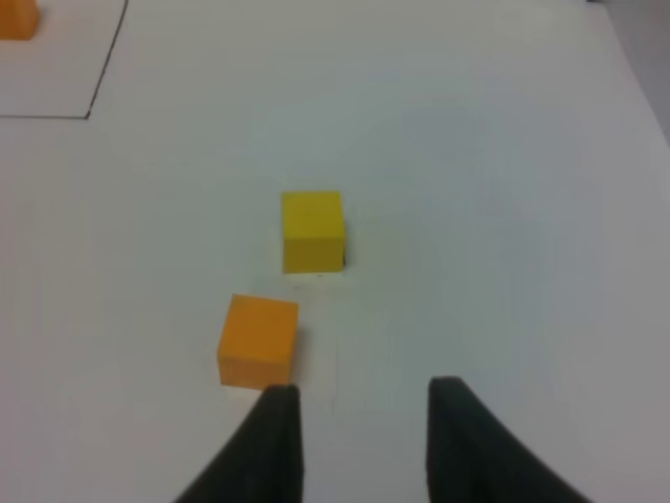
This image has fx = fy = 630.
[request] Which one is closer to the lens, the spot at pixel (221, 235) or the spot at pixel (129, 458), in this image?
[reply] the spot at pixel (129, 458)
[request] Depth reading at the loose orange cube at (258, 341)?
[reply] about 35.3 cm
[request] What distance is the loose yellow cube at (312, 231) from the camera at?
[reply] about 40.2 cm
